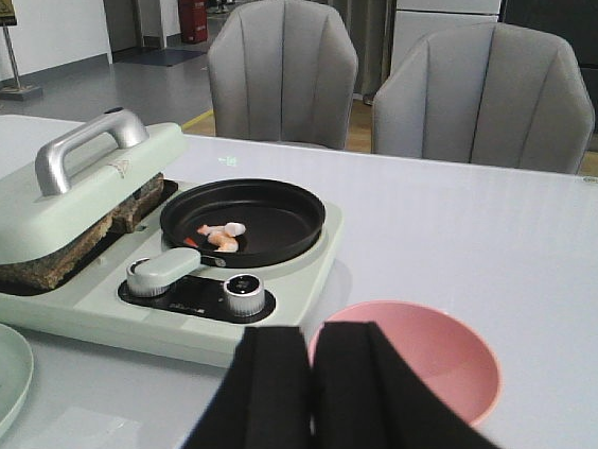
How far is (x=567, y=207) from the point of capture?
0.730 meters

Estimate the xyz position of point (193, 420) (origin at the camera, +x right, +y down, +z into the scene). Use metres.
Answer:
(-0.079, 0.147, 0.395)

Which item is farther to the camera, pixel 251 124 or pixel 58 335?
pixel 251 124

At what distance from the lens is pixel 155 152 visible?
534 mm

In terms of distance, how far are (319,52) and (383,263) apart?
4.213 feet

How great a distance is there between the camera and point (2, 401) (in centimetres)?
39.8

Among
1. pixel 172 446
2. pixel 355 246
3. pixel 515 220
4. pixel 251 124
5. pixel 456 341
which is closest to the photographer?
pixel 172 446

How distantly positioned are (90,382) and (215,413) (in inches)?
15.32

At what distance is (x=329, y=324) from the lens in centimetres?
11.1

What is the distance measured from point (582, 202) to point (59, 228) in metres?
0.677

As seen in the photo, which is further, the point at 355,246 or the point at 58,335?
the point at 355,246

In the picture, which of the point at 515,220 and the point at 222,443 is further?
the point at 515,220

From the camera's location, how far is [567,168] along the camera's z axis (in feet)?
3.699

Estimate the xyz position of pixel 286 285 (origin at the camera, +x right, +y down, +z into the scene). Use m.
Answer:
(-0.010, 0.052, 0.448)

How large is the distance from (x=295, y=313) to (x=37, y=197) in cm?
23.3

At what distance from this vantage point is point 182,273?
1.333 ft

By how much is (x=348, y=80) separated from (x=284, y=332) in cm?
162.1

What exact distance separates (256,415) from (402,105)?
1239 millimetres

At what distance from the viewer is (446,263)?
0.594m

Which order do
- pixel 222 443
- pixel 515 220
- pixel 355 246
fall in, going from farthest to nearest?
pixel 515 220, pixel 355 246, pixel 222 443

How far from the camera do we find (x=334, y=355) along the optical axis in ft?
0.326

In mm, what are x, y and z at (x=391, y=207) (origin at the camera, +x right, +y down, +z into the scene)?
(128, -24, 722)

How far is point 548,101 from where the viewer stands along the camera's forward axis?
3.812ft
